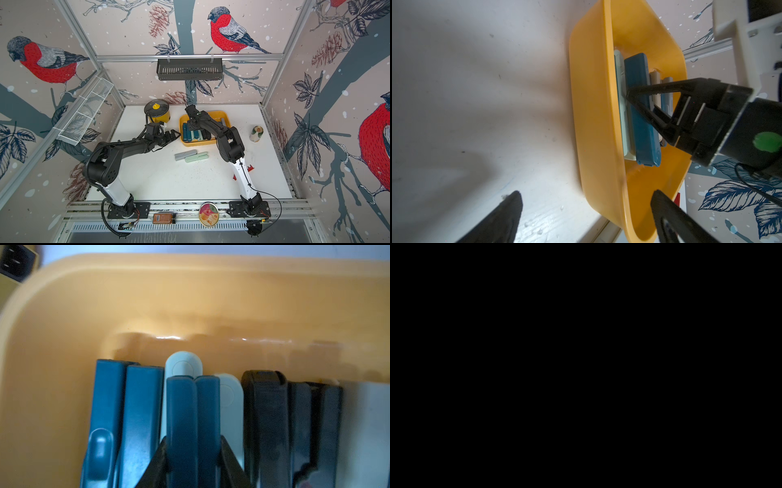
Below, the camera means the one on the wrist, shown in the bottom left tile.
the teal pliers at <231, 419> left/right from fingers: Right 2.8 cm.
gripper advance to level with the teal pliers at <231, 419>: 1.2 cm.
